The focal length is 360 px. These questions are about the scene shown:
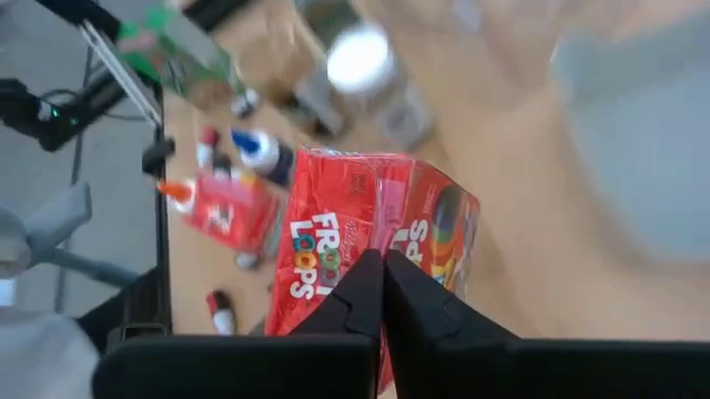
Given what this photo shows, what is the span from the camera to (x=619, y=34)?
0.894ft

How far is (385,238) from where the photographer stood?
121mm

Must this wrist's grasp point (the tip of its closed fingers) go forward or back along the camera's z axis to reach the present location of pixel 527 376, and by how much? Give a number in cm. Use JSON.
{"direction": "back", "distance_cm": 7.4}

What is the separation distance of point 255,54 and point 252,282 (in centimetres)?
21.1

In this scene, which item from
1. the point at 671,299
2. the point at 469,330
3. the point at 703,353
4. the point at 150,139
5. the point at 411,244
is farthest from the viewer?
the point at 150,139

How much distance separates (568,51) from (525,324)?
21.5 centimetres

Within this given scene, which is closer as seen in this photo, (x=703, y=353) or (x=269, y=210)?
(x=703, y=353)

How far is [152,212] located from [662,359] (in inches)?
20.70

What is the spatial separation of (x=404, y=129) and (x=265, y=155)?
0.112 meters

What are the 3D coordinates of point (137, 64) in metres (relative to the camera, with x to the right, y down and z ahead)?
(-0.239, -0.152, 0.397)

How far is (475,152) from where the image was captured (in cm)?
29.5

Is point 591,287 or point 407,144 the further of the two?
point 407,144

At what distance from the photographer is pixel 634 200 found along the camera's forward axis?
237 mm

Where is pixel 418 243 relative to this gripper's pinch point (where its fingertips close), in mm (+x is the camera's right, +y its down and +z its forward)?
(14, -3, 22)

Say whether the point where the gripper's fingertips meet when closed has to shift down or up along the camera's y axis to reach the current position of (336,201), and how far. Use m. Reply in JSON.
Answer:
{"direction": "up", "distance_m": 0.019}

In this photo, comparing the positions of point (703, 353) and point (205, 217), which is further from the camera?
point (205, 217)

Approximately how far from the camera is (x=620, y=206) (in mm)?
238

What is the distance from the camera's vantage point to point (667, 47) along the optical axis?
25.6 centimetres

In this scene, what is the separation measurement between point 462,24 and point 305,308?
318 mm

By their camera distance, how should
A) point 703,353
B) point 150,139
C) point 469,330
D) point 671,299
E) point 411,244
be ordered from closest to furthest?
point 703,353, point 469,330, point 411,244, point 671,299, point 150,139

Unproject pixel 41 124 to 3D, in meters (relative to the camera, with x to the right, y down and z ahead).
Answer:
(-0.521, -0.129, 0.598)

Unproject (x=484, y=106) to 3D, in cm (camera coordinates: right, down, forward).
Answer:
(11.2, -8.0, 30.4)

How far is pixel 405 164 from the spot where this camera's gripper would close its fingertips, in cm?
3.5

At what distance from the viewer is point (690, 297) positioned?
0.687ft

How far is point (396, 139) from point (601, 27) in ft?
0.597

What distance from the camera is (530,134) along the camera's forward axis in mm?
280

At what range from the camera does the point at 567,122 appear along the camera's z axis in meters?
0.270
